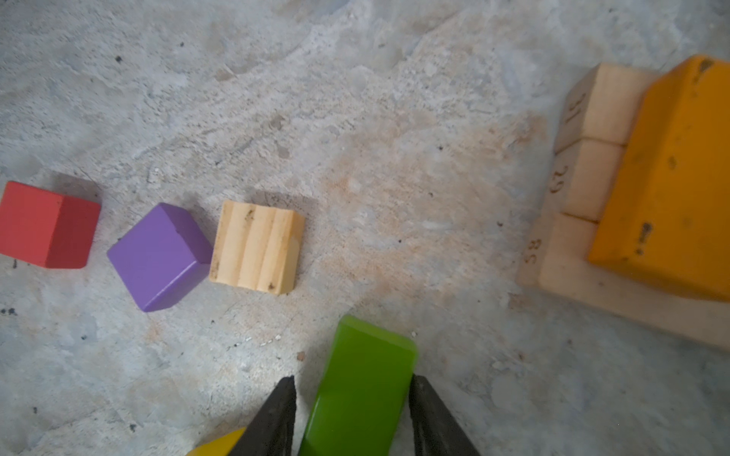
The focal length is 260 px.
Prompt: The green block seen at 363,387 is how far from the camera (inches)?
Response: About 3.4 inches.

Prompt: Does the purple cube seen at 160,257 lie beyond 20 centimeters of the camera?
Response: No.

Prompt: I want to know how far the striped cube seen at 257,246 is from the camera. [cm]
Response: About 9.7 centimeters.

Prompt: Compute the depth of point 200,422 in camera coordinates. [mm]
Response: About 110 millimeters.

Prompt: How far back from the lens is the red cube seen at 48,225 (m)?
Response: About 0.108 meters.

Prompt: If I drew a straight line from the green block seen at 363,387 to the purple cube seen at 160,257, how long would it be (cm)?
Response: About 9.0 centimeters.

